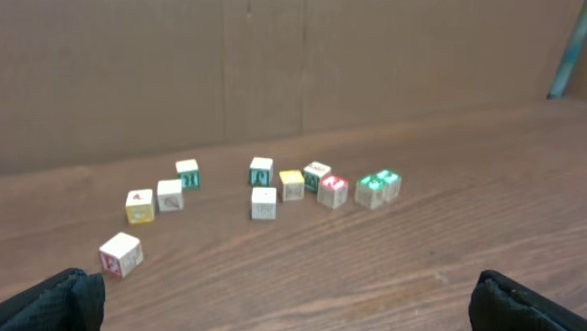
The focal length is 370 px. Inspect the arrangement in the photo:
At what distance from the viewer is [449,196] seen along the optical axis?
0.540 metres

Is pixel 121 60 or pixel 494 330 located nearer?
pixel 494 330

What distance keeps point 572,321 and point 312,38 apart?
626mm

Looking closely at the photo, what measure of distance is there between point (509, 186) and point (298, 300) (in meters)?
0.395

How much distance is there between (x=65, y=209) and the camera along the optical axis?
1.548 ft

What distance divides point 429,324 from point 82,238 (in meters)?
0.385

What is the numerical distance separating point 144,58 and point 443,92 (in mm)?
603

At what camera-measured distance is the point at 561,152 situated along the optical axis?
0.681 metres

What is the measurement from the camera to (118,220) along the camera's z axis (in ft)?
1.501

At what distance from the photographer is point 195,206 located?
0.490 m

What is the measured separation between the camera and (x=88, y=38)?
0.516 m

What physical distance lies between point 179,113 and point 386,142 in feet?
1.228

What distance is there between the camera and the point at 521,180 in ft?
1.930

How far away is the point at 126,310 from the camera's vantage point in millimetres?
340

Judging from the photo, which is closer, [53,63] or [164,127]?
[53,63]

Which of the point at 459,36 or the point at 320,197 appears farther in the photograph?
the point at 459,36

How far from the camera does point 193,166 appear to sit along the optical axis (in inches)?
20.68

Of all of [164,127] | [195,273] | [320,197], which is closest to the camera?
[195,273]

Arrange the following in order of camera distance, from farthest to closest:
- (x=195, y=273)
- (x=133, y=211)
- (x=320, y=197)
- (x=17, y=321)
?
(x=320, y=197), (x=133, y=211), (x=195, y=273), (x=17, y=321)

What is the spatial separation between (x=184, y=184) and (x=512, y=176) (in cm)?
50.2

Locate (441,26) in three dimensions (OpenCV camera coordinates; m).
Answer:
(0.286, -0.269, 0.732)

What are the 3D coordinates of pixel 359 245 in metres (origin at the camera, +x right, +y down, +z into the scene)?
(0.076, 0.093, 0.439)

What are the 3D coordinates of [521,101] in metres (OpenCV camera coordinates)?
(0.546, -0.154, 0.916)
